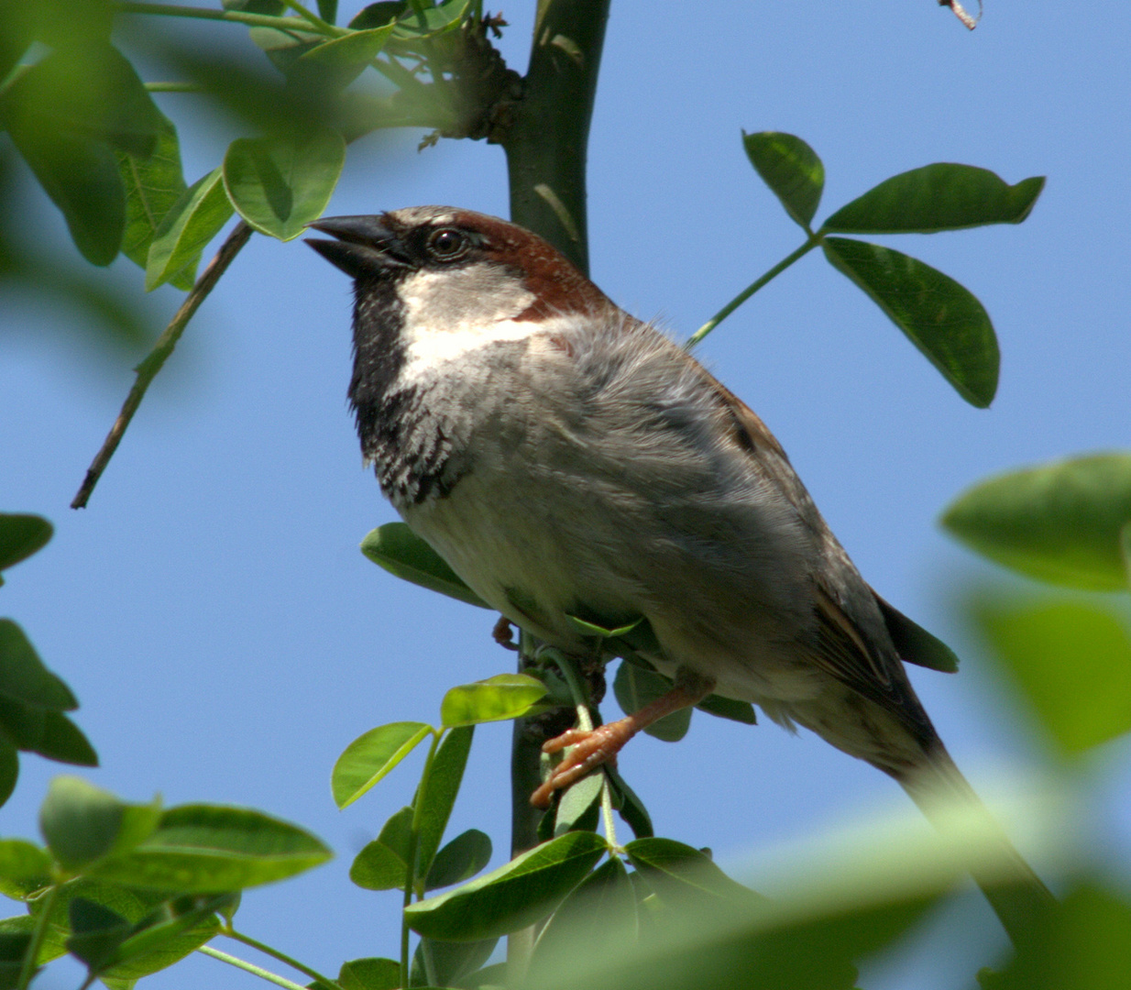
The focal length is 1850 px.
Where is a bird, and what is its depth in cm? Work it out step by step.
Pixel: (624, 500)
Endpoints: (313, 223), (1048, 896)
Apparent size = √((1048 - 313)² + (896 - 223)²) = 997 px
Actual size ≈ 16.3 cm
Distance = focal length × actual size / apparent size = 1850 × 16.3 / 997 = 30.2 cm
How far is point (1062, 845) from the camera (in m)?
0.107
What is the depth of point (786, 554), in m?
0.312
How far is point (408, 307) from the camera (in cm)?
32.5
